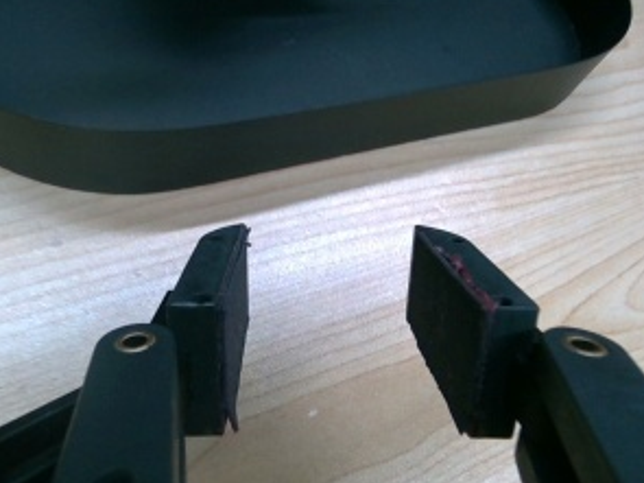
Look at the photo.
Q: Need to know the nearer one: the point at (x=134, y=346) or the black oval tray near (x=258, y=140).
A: The point at (x=134, y=346)
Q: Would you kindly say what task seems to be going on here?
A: The task isn't clear, as the gripper is simply open above a wooden surface and isn't holding anything.
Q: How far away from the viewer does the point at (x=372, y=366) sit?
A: 13.7 cm
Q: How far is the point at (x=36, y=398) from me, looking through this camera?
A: 11.0 cm
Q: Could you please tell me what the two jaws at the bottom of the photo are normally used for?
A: They are normally used for gripping and holding objects.
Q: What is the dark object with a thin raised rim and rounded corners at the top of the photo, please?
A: It looks like a black tray.
